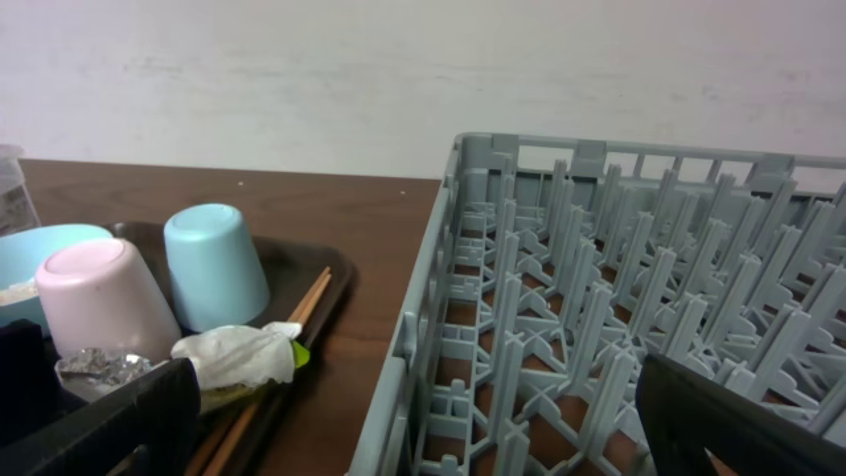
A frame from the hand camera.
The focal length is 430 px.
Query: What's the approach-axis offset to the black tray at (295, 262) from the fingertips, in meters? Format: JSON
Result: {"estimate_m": 0.301}
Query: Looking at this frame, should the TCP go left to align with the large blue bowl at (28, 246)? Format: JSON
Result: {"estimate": true}
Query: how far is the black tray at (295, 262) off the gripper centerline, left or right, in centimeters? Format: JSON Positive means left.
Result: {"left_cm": 12.4}
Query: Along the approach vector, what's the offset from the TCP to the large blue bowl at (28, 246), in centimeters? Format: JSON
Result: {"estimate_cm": 24.1}
